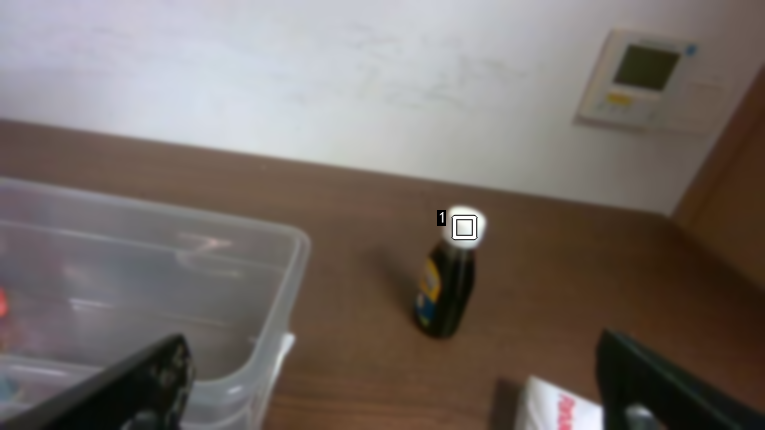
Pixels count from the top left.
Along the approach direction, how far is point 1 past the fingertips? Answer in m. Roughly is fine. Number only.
0.19
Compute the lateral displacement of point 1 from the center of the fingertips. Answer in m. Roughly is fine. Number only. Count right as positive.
0.06
